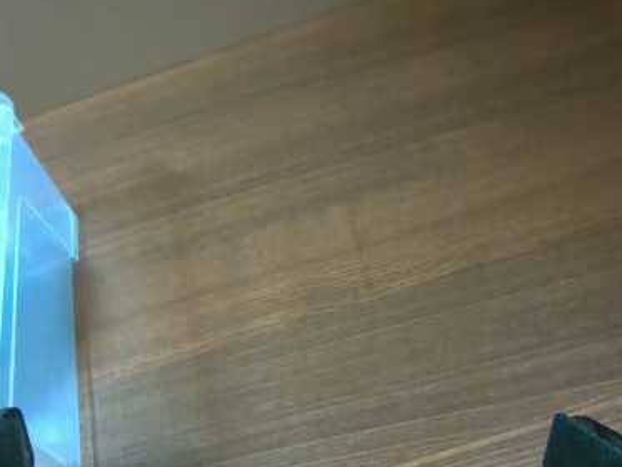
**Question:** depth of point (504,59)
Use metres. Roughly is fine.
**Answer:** I'd say 0.54 m.

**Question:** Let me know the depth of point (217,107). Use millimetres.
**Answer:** Roughly 586 mm.

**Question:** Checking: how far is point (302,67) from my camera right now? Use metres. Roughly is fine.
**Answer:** Approximately 0.60 m.

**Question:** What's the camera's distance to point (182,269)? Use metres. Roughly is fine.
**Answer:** Its depth is about 0.47 m.

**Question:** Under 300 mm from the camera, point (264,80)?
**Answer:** No

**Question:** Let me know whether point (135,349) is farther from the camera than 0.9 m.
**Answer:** No

